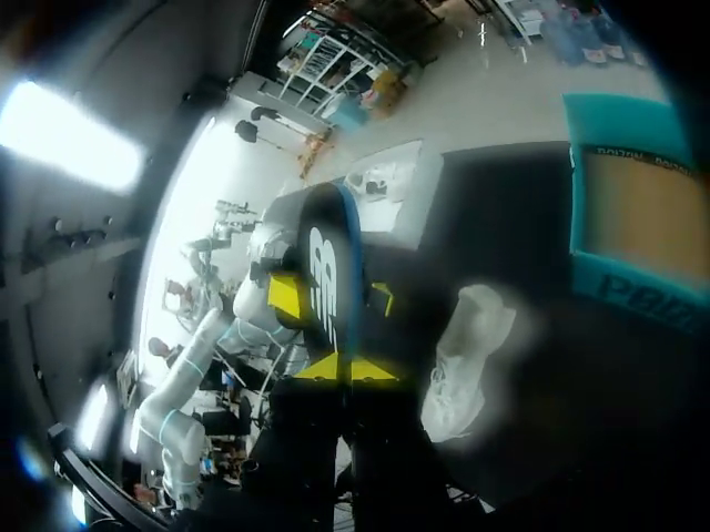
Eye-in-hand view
In the real scene, the spot at (x=282, y=208) and the spot at (x=482, y=144) are separated by 1.81 m, point to point.
In the real scene, the spot at (x=399, y=115) and the spot at (x=383, y=70) are separated by 0.80 m, point to point.
In the real scene, the spot at (x=217, y=204) and the spot at (x=480, y=362) are separated by 2.23 m, point to point.
Looking through the camera, the spot at (x=282, y=208) is about 2.07 m away.
